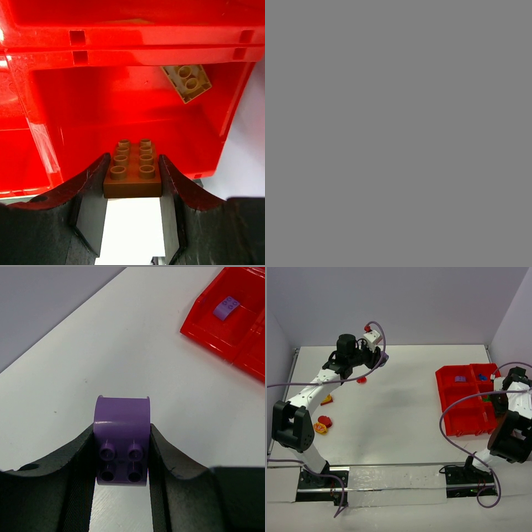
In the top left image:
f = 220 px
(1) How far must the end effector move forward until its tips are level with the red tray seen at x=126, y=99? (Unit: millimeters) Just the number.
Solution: 83
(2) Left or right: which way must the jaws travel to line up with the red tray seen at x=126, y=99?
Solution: left
